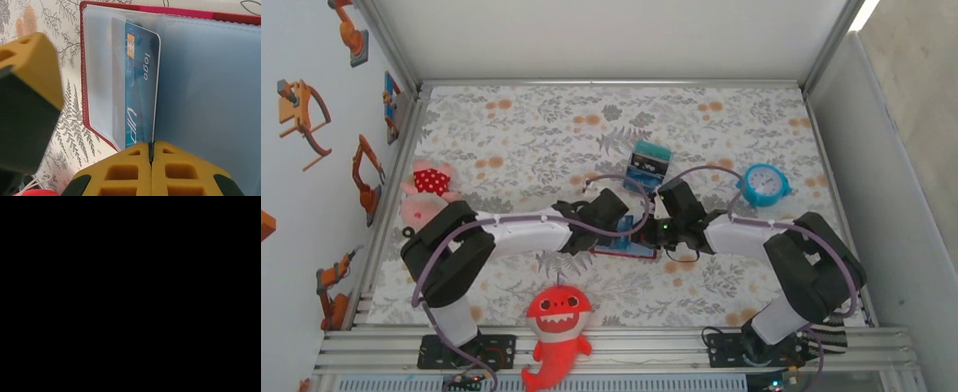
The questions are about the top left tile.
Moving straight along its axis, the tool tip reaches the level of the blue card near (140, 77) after 1.0 in.
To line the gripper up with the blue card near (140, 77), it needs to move 0.2 in left.
